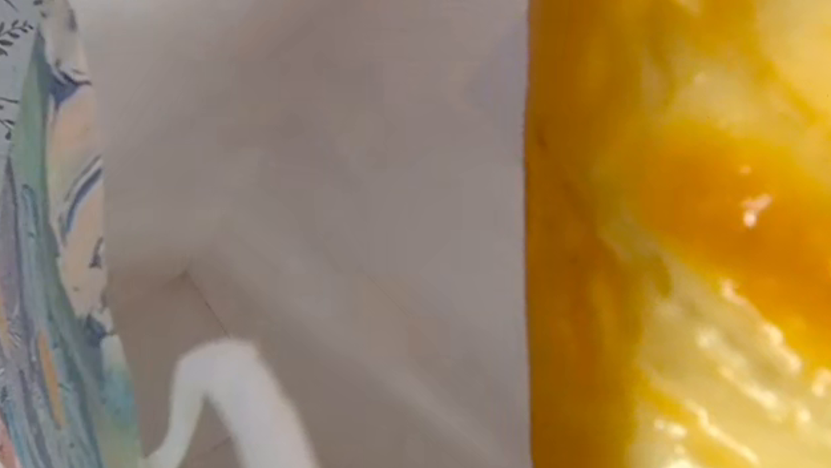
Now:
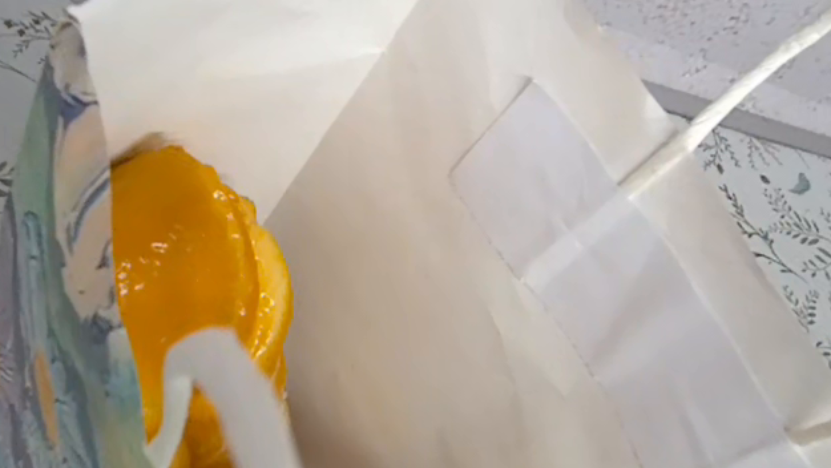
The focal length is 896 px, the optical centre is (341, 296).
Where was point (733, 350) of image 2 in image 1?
moved
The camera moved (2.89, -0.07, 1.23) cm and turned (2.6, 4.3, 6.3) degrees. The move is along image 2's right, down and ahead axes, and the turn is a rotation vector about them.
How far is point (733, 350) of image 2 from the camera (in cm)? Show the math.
Match in image 1: it moved, so can't triangulate
Depth by eye ≈ 19.9 cm
